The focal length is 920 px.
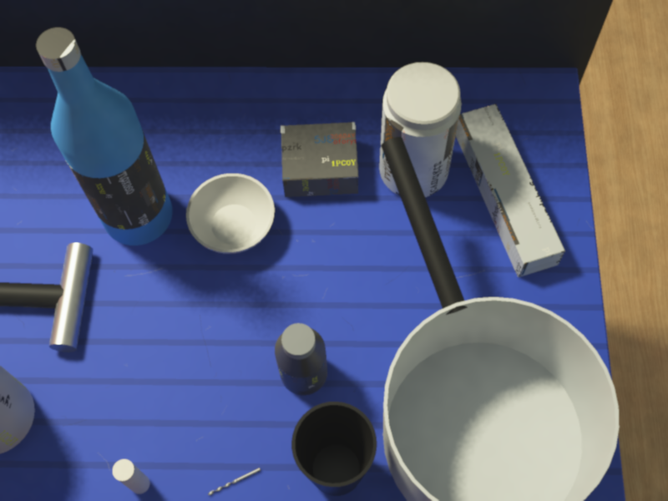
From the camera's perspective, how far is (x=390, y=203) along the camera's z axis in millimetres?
994

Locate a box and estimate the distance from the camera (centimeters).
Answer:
[319, 159], 97.3 centimeters

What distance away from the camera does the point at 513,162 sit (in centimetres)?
97.0

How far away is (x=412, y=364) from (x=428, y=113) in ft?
0.799

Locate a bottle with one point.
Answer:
(104, 145)

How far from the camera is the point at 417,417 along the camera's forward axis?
0.893m

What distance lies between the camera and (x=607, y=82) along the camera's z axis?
6.620ft

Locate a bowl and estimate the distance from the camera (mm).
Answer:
(230, 213), 988 mm

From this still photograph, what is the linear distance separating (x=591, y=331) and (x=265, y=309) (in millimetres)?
333

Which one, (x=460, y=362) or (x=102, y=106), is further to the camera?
(x=460, y=362)

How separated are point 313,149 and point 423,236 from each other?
0.199 meters

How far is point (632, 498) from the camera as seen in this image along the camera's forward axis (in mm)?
1654

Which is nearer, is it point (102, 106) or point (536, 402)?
point (102, 106)

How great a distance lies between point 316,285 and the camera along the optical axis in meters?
0.956

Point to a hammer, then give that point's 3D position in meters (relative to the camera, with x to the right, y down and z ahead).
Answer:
(58, 296), at (-0.280, 0.047, 0.930)

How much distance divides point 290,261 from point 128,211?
177mm

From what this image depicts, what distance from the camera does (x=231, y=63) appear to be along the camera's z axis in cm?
106.4

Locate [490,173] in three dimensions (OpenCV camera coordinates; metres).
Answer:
(0.165, -0.081, 0.965)

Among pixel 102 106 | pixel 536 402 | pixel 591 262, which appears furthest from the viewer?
pixel 591 262

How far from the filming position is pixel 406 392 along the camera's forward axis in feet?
2.965

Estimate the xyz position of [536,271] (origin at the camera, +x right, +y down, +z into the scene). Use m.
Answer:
(0.212, 0.022, 0.958)
